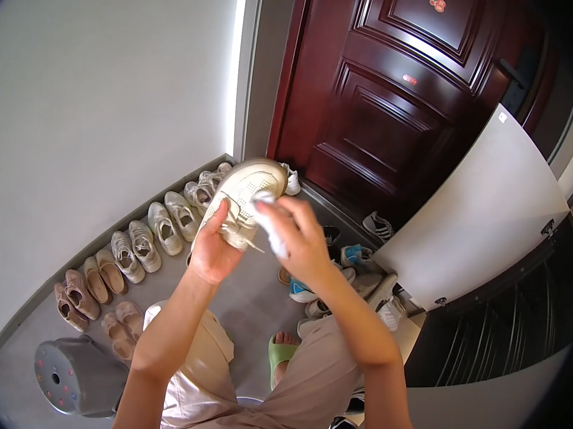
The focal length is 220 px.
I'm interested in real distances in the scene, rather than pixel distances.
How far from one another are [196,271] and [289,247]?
0.141 meters

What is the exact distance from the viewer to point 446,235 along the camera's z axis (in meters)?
0.552

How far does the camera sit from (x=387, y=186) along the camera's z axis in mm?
962

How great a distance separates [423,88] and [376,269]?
108.3cm

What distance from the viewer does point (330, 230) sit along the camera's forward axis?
39.97 inches

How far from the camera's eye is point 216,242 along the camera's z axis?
313 mm

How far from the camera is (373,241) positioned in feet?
3.559

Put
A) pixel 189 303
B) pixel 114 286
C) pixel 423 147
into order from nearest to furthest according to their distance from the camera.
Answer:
pixel 189 303
pixel 114 286
pixel 423 147

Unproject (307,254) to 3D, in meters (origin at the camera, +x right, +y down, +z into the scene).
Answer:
(0.028, 0.053, 0.287)

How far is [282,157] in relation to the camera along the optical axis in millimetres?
1196

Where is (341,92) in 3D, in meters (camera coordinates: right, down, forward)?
(0.241, -0.507, 0.804)

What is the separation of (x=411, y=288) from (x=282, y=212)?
767mm

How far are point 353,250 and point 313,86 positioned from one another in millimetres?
708

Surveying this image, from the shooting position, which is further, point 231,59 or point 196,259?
point 231,59

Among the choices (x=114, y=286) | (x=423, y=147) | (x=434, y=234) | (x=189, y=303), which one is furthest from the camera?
(x=423, y=147)

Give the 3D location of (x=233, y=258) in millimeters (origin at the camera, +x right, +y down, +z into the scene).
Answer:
(-81, 69, 328)

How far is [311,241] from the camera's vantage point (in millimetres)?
284

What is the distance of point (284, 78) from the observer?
33.47 inches

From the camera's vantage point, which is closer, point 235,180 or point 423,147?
point 235,180

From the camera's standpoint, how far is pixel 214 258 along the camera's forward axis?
0.307 meters

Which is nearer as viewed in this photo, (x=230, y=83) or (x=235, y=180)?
(x=235, y=180)

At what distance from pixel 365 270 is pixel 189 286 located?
2.793ft

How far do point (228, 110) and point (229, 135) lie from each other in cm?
14.3
